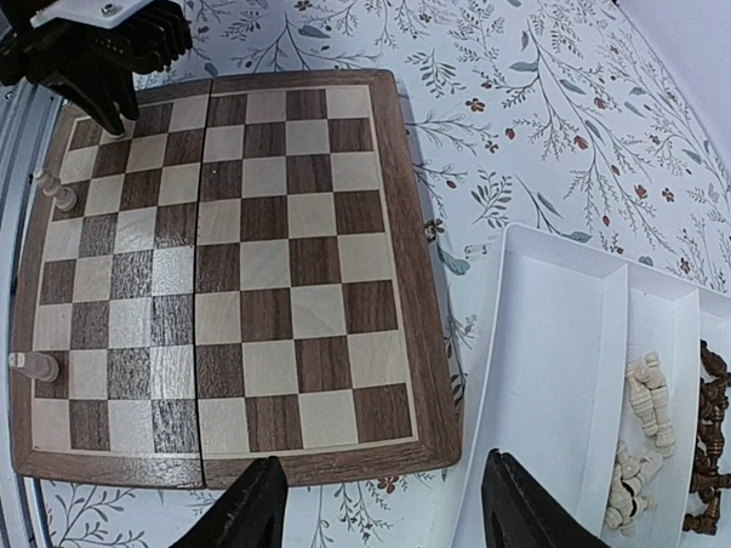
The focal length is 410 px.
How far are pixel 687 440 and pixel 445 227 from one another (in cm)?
24.7

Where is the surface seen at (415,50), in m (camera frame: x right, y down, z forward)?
(0.046, -0.209, 0.347)

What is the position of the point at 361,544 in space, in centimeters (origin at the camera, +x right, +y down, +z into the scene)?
(-0.3, 16.3, 21.3)

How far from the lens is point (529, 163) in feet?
1.03

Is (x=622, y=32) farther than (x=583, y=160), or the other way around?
(x=622, y=32)

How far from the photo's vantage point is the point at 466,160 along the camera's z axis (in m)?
0.31

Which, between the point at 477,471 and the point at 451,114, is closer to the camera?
the point at 477,471

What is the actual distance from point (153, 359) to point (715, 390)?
0.41 metres

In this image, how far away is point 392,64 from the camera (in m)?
0.34

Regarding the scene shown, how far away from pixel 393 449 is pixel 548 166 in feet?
0.83

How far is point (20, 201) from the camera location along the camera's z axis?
0.863 feet

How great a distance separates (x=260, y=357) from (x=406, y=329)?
0.08m

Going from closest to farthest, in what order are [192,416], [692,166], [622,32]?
1. [192,416]
2. [692,166]
3. [622,32]

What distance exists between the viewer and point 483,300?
0.874 ft

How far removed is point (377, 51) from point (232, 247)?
232 mm

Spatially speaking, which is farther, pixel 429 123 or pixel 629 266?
pixel 429 123

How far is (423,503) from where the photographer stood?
224 mm

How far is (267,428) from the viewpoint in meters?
0.21

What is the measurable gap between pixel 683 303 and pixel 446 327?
0.681 feet

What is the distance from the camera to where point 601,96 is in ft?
1.17

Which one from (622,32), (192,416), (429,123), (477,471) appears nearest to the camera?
(192,416)

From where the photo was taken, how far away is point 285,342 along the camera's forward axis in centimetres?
22.6

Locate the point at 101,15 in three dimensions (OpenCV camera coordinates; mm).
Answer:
(-120, -115, 134)
